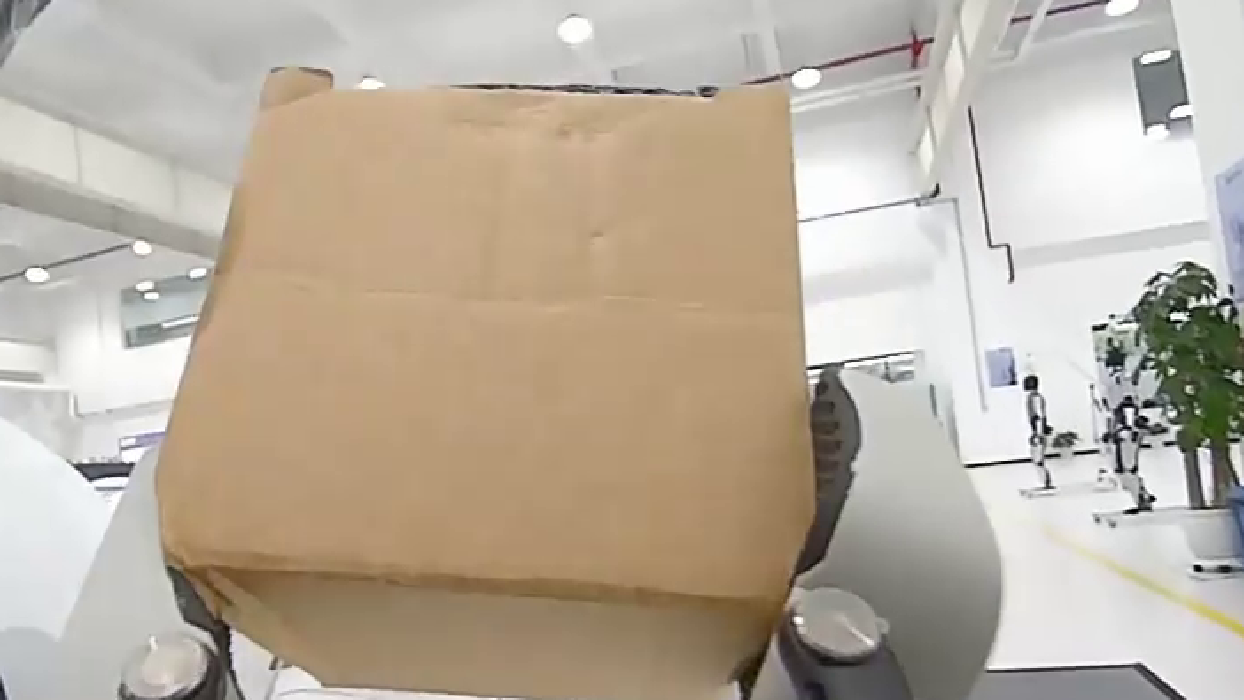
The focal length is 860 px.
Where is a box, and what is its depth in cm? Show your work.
Location: (482, 392)
Endpoints: (175, 399), (805, 396)
Span in the image = sqrt((805 - 175)^2 + (399 - 396)^2) = 630 px
Real span ≈ 7.8 cm
Depth = focal length * real span / span in the image = 860 * 7.8 / 630 = 10.6 cm
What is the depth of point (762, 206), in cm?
11.8
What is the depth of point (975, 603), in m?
0.09
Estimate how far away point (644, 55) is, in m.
6.63
